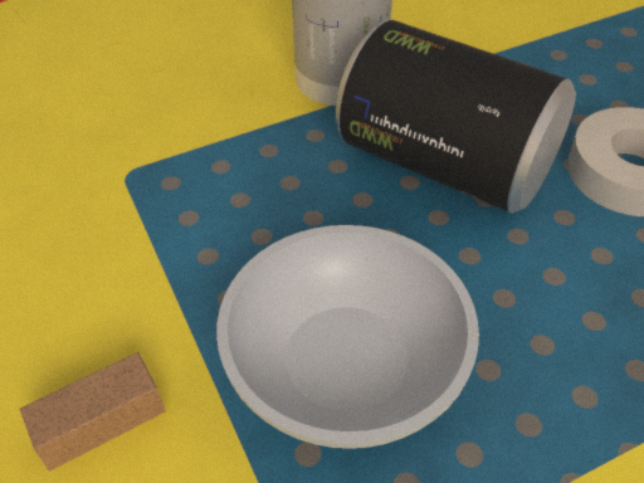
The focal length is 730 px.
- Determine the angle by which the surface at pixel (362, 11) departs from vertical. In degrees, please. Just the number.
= 0
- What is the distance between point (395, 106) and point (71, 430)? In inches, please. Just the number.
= 8.6
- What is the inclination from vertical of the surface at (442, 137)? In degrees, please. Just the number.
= 20
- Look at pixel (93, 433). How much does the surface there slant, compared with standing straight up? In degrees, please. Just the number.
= 0
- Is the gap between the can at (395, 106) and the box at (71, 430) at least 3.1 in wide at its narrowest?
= yes
